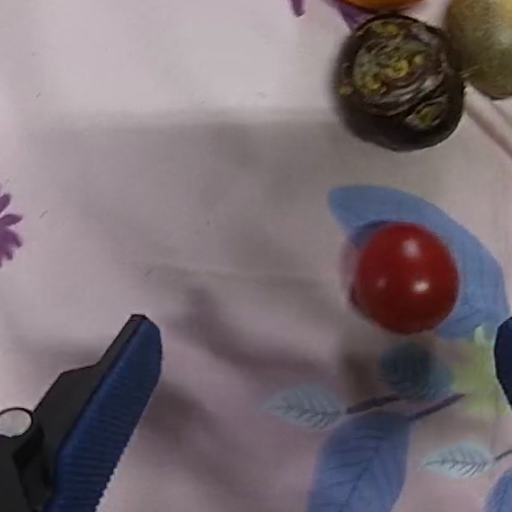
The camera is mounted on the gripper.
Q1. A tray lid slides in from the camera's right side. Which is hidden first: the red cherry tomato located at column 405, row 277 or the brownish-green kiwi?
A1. The brownish-green kiwi.

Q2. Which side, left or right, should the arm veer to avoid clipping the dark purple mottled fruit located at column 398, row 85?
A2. Left.

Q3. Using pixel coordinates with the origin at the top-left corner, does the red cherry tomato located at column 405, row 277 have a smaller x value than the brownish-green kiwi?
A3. Yes.

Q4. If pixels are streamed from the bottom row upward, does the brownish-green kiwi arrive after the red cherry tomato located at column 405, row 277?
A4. Yes.

